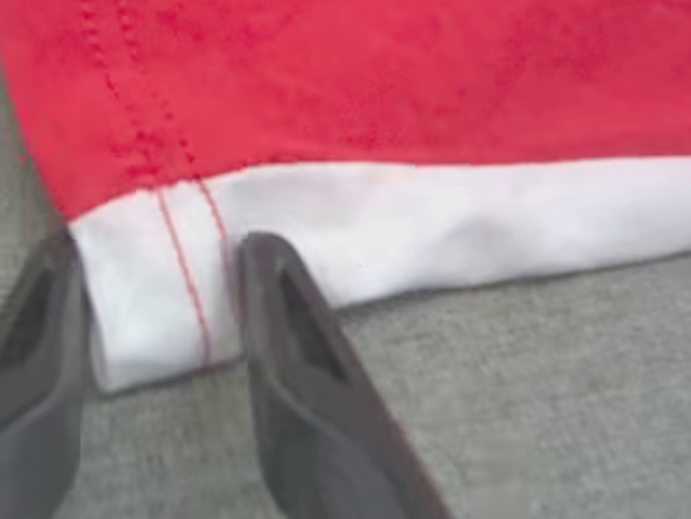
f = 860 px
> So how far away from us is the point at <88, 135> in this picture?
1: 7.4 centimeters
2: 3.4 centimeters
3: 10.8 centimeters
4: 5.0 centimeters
3: 10.8 centimeters
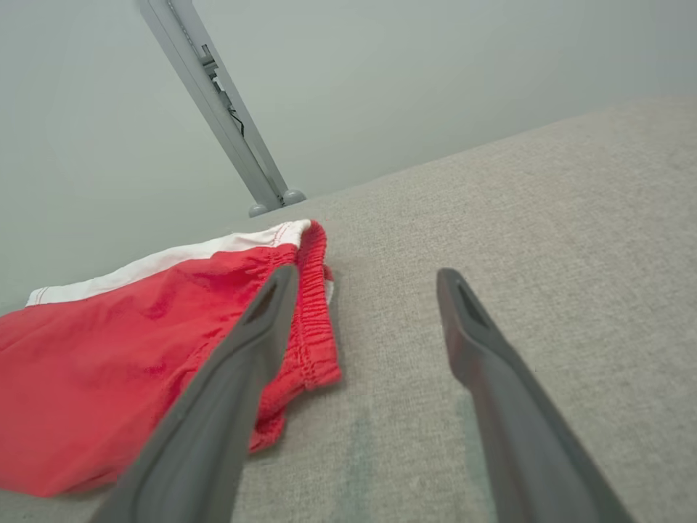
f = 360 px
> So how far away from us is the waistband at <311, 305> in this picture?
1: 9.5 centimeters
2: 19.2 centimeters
2: 19.2 centimeters
